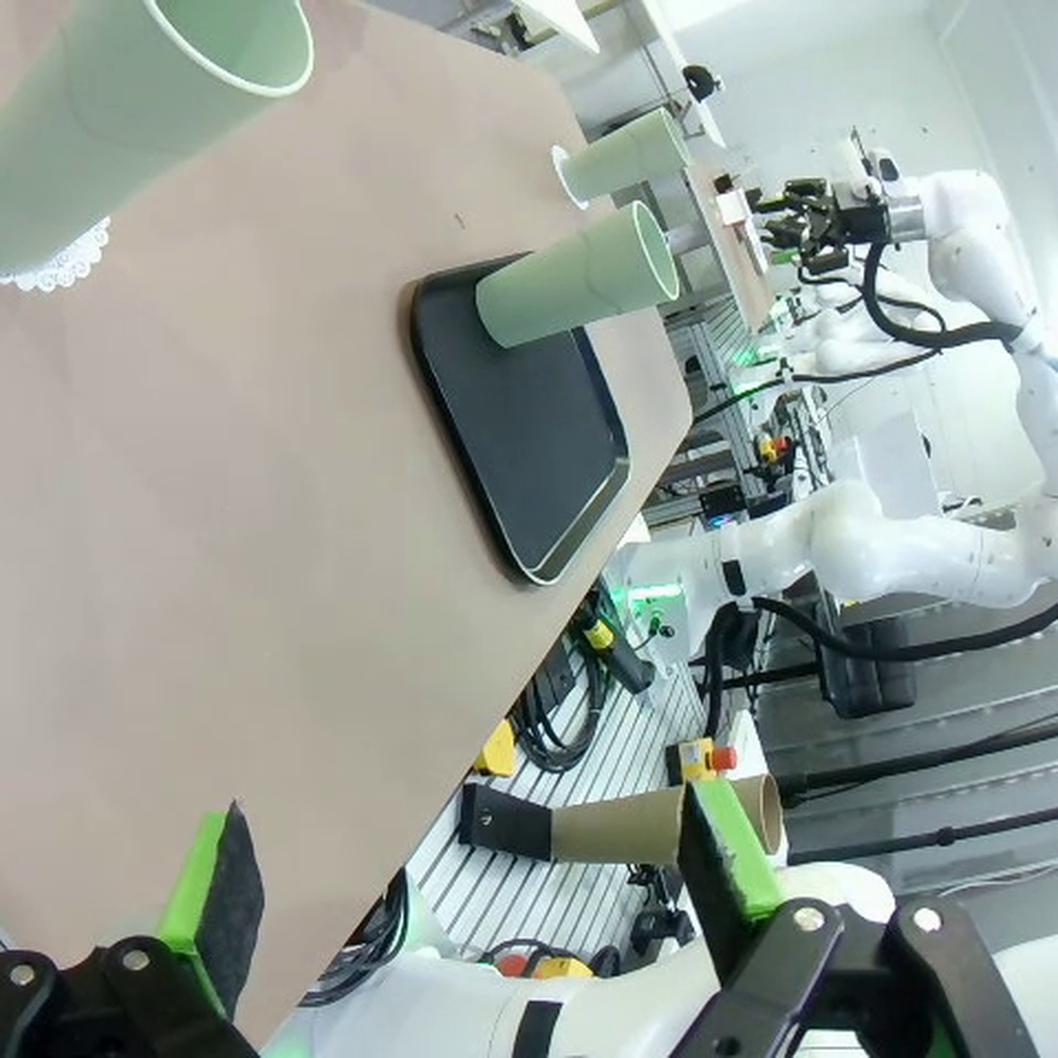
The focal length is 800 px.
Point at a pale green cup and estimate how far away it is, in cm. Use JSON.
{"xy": [611, 270], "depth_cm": 58.2}
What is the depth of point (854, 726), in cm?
390.5
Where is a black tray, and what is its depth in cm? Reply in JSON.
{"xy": [527, 408], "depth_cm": 70.5}
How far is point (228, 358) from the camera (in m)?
0.410
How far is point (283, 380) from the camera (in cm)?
44.4
